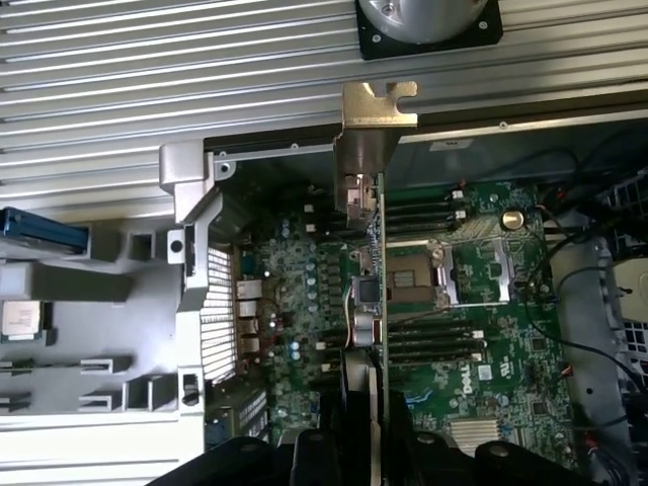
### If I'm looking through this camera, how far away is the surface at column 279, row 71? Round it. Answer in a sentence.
The z-distance from the camera to the surface at column 279, row 71 is 47 centimeters.

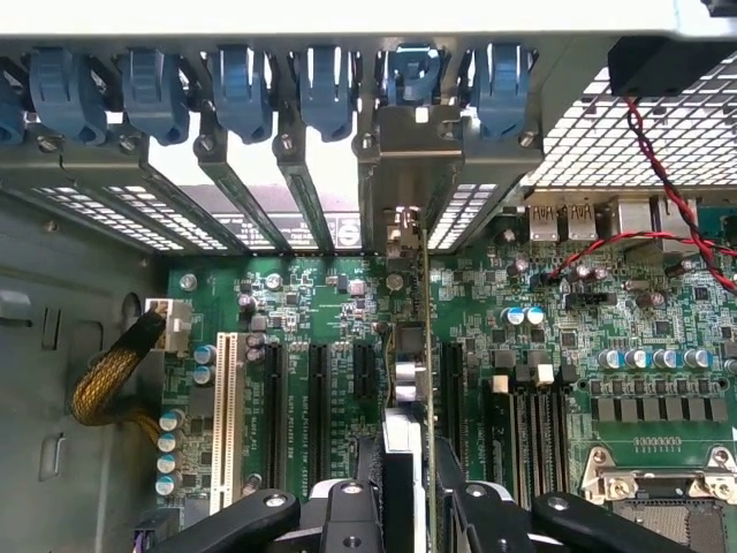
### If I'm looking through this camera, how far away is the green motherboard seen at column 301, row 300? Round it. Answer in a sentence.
The z-distance from the camera to the green motherboard seen at column 301, row 300 is 22 centimeters.

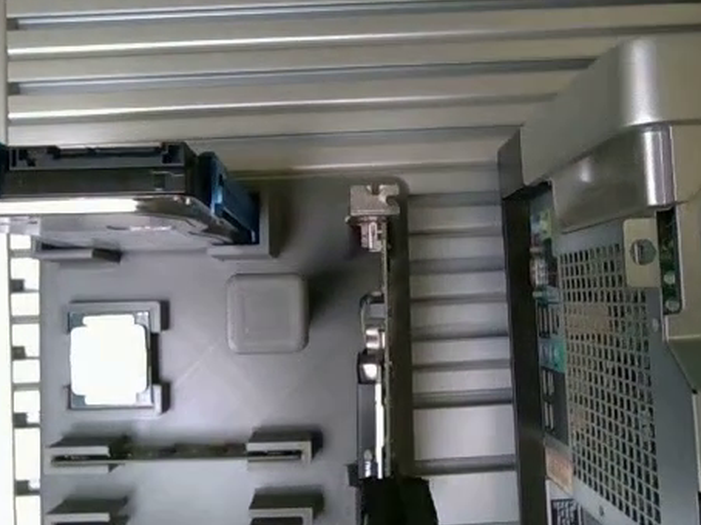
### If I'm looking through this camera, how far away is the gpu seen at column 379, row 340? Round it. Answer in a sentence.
The z-distance from the camera to the gpu seen at column 379, row 340 is 28 centimeters.

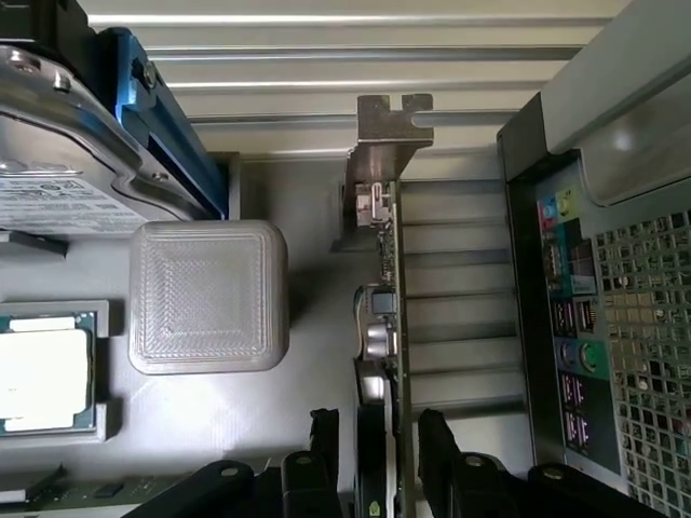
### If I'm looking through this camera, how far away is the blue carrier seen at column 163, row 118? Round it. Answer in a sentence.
The z-distance from the camera to the blue carrier seen at column 163, row 118 is 11 centimeters.

